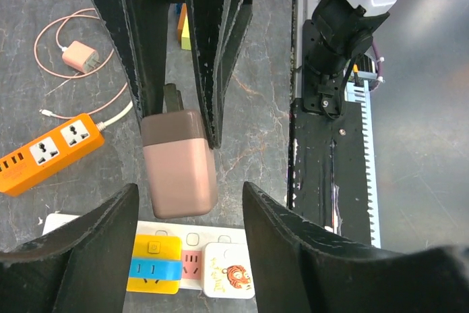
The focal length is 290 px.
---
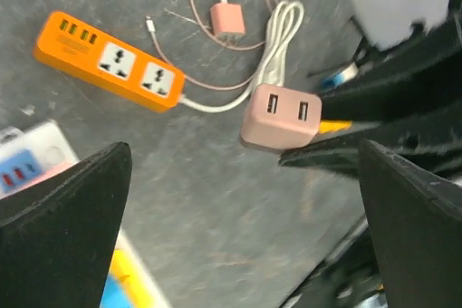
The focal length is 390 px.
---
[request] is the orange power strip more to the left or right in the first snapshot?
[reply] Left
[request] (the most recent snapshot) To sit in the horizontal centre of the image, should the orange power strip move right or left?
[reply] Right
